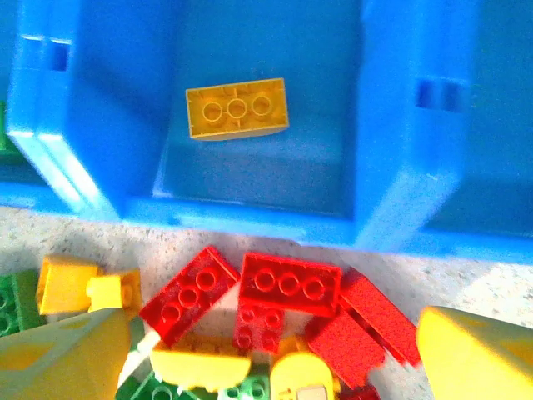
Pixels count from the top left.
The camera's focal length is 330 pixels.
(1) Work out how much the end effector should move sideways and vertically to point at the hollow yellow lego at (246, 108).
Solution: Left by 15 mm, then up by 34 mm.
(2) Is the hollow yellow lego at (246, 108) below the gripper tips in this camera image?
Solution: No.
